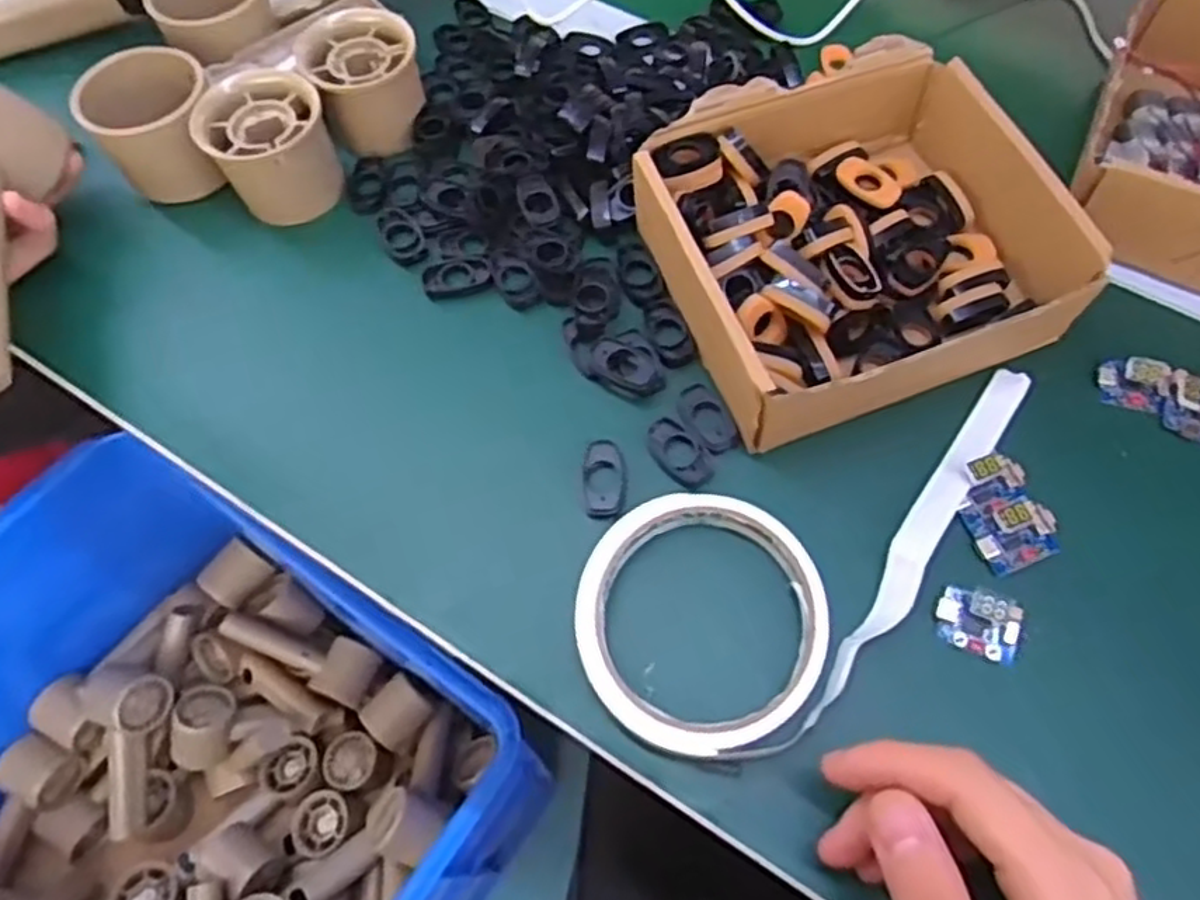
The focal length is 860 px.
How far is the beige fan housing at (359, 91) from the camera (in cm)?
44.4
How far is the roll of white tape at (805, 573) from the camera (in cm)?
33.5
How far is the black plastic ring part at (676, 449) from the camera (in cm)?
36.5
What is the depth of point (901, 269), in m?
0.35
